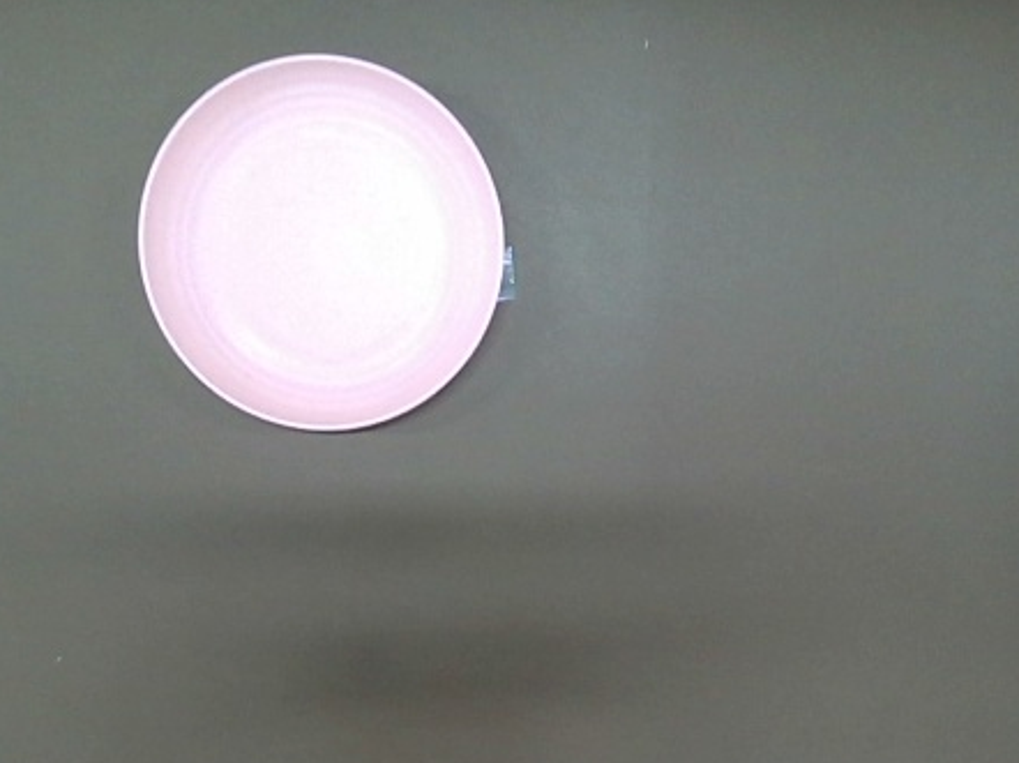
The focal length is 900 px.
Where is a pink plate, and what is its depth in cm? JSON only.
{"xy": [321, 220], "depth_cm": 49.8}
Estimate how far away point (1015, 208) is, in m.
0.508
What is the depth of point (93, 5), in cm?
48.4
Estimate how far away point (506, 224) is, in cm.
50.7
